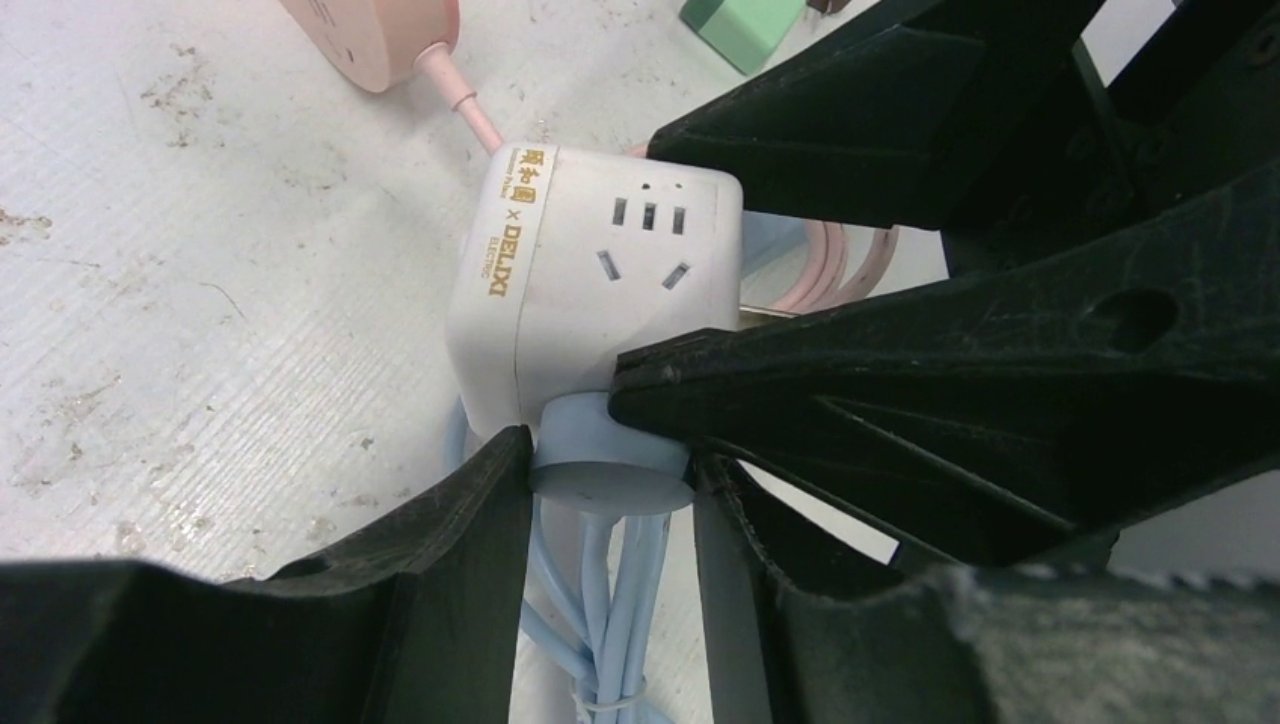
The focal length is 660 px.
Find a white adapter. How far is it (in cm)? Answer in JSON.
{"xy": [601, 252], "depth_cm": 13.2}
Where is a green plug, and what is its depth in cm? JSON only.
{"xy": [749, 30], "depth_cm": 29.6}
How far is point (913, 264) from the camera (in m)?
0.345
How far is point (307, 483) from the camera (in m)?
0.228
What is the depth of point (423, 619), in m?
0.072
